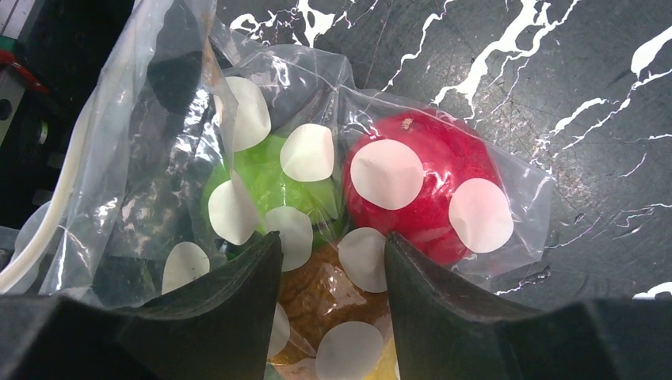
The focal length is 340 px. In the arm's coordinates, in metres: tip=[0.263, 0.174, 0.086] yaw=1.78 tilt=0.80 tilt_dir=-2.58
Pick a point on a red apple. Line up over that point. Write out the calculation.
Red apple: pixel (446, 146)
Where the gripper would land: (332, 237)
Error right in the picture ≈ 0.046 m
Error up in the picture ≈ 0.039 m
Picture right, in the arm's axes = (cos(yaw), sin(yaw)) = (cos(1.78), sin(1.78)) = (-0.208, 0.978)
Picture up, in the arm's axes = (-sin(yaw), cos(yaw)) = (-0.978, -0.208)
Move = error right × picture right + error up × picture up = 0.046 × (-0.208, 0.978) + 0.039 × (-0.978, -0.208) = (-0.048, 0.037) m
New position = tip + move = (0.263, 0.174) + (-0.048, 0.037) = (0.215, 0.211) m
Distance to move = √((-0.048)² + 0.037²) = 0.061 m
Lined up before the move (within 0.02 m)? 0.061 ≥ 0.02, so no
